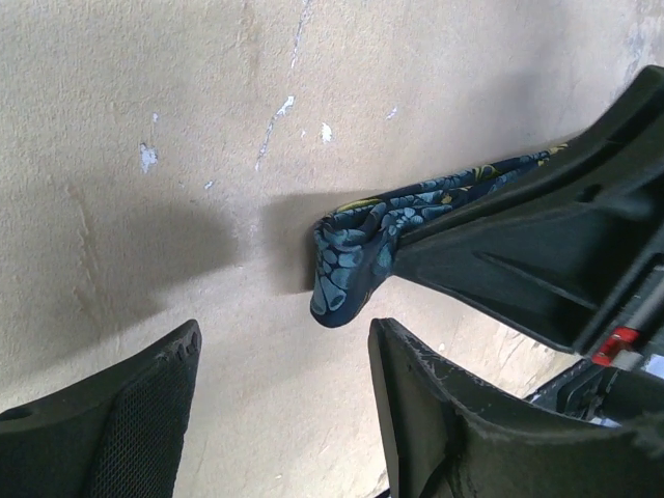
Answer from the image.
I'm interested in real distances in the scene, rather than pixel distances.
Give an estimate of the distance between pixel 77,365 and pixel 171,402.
5.3 cm.
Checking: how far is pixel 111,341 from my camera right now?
14.9 cm.
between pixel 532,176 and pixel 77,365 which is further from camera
Pixel 532,176.
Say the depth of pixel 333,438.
24.1 cm.
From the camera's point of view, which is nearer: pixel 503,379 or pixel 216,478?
Pixel 216,478.
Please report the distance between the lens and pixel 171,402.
11.3 cm.
